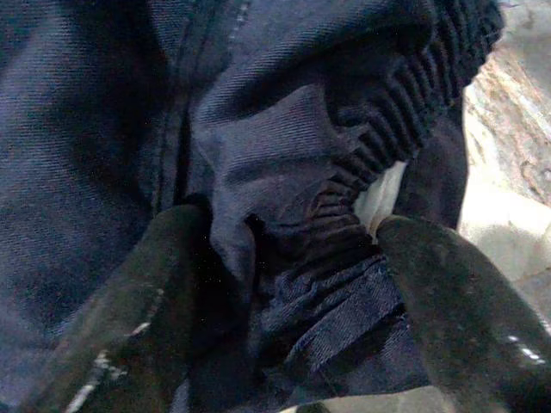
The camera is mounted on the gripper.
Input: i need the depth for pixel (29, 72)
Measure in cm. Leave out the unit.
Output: 7.5
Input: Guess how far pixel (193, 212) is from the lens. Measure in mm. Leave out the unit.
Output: 89
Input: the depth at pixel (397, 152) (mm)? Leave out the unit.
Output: 98
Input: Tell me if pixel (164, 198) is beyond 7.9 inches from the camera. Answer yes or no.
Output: No.
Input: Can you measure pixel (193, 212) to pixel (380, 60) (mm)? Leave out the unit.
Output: 58
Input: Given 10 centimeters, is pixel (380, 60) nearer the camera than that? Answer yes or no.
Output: Yes.
